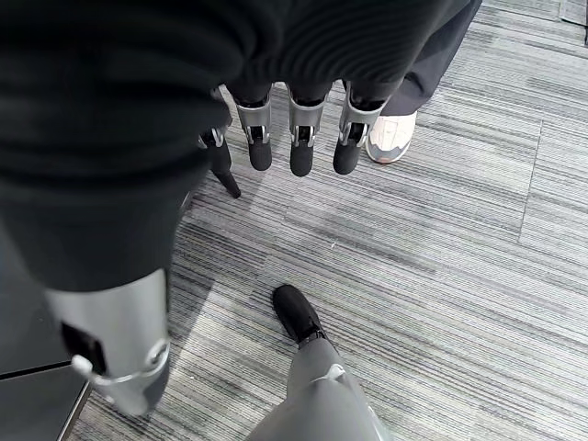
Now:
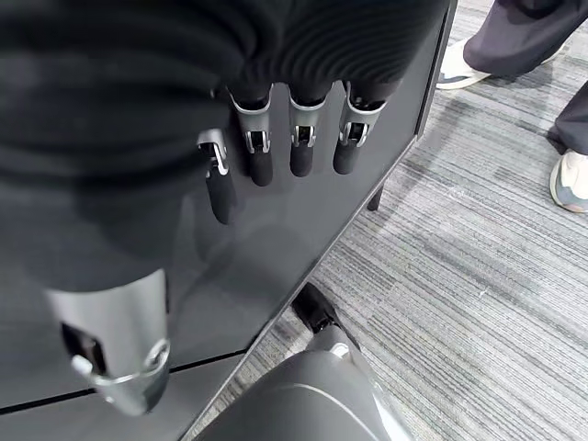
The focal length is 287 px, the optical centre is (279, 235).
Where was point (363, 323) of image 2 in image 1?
[246, 300]
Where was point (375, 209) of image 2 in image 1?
[239, 195]
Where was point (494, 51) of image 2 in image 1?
hidden
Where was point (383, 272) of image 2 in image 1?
[255, 250]
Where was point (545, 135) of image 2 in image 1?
hidden
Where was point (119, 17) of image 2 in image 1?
on the gripper
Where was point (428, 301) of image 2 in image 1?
[295, 264]
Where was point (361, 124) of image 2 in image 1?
on the gripper
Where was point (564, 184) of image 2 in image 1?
[372, 142]
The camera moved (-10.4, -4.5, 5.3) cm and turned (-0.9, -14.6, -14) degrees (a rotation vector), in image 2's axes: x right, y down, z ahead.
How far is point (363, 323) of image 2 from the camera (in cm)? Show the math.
In image 1: (246, 300)
Lens distortion: small
With the camera's turn undone = (246, 300) rotated by (0.9, 14.6, 14) degrees = (305, 294)
Parallax in x = 305 - 363 = -58 px
Pixels from centre = 305 - 279 = 26 px
Depth = (focal length * move right - pixels from centre * move ahead) / parallax = (287 * (-10.4) - 26 * 5.3) / (-58) = (-2984.8 - 137.8) / (-58) = -3122.6 / (-58) = 53.8 cm
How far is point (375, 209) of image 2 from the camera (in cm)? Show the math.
In image 1: (239, 195)
Lens distortion: small
With the camera's turn undone = (239, 195) rotated by (0.9, 14.6, 14) degrees = (323, 191)
Parallax in x = 323 - 375 = -52 px
Pixels from centre = 323 - 279 = 44 px
Depth = (focal length * move right - pixels from centre * move ahead) / parallax = (287 * (-10.4) - 44 * 5.3) / (-52) = (-2984.8 - 233.2) / (-52) = -3218 / (-52) = 61.9 cm
